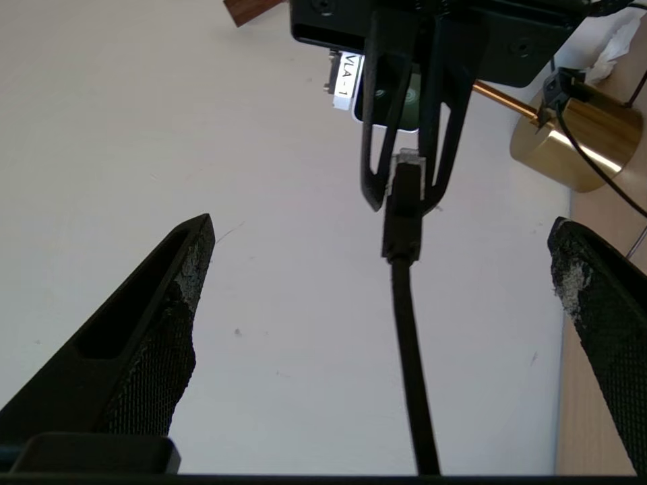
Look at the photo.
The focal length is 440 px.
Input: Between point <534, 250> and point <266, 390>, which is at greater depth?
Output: Point <534, 250>.
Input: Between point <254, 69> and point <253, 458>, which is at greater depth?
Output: Point <254, 69>.
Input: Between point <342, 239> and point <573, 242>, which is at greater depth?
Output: Point <342, 239>.
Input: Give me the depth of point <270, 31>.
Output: 535 millimetres.
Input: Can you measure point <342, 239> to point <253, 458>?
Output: 223 millimetres.
